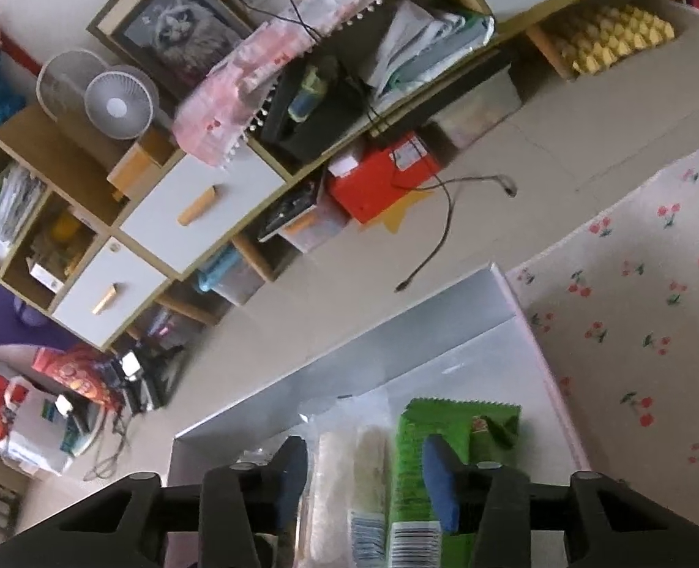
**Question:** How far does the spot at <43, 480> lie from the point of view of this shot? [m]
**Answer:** 1.620m

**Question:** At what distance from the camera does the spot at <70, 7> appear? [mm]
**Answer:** 830mm

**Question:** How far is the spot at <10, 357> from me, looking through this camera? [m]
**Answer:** 1.485m

